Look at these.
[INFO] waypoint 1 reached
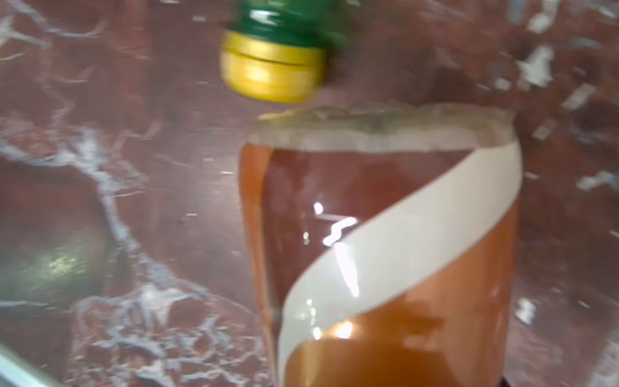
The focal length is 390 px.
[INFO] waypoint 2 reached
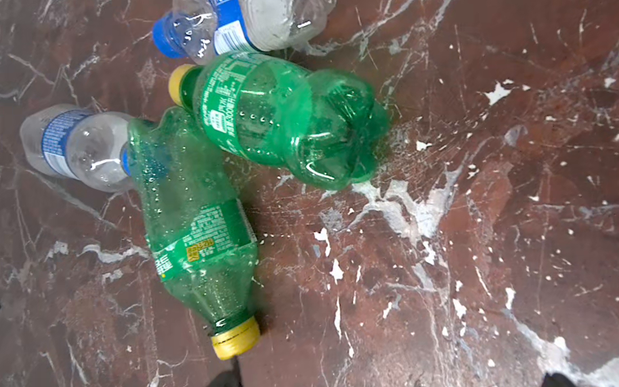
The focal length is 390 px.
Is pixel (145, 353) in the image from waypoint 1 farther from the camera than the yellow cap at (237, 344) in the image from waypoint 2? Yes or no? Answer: no
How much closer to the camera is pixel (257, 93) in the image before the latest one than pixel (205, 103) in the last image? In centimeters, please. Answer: 11.4
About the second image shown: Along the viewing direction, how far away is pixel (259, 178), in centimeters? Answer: 30.0
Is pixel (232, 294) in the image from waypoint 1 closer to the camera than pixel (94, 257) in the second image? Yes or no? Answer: yes
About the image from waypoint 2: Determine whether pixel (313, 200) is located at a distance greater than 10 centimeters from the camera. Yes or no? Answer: yes
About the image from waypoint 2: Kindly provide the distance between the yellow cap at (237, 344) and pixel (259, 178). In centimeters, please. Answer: 10.6
